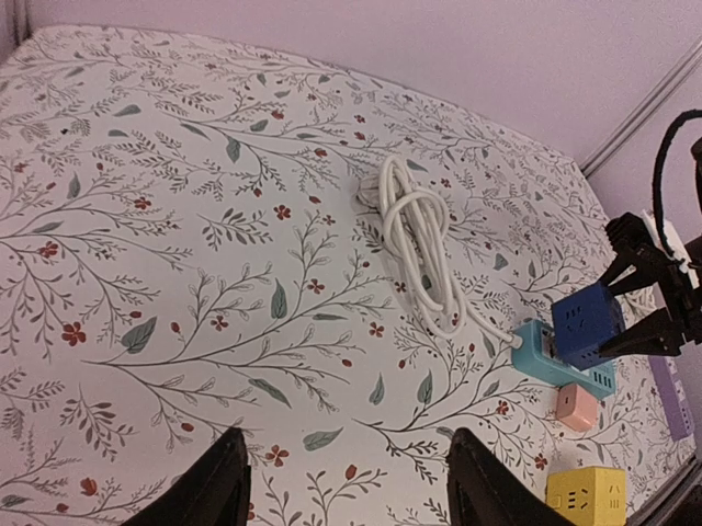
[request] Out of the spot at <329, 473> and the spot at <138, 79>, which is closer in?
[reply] the spot at <329, 473>
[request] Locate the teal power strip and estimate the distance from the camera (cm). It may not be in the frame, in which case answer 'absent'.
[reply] <538, 353>, 32.7 cm
